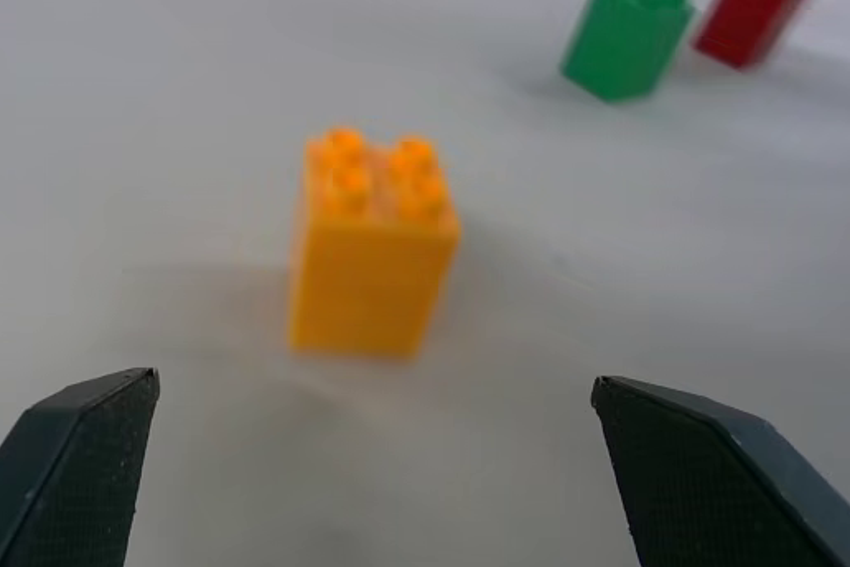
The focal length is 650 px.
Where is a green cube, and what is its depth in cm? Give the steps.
Location: (635, 22)
Edge pixels: (581, 16), (671, 58)
Size in the image = √((671 − 581)² + (58 − 16)²) = 99 px
Actual size ≈ 4.2 cm
Distance from the camera = focal length × actual size / size in the image = 650 × 4.2 / 99 = 27.6 cm
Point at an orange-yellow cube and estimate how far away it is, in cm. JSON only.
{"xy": [378, 233], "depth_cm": 13.6}
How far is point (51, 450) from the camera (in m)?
0.067
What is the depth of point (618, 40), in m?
0.263
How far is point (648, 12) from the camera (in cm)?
25.1
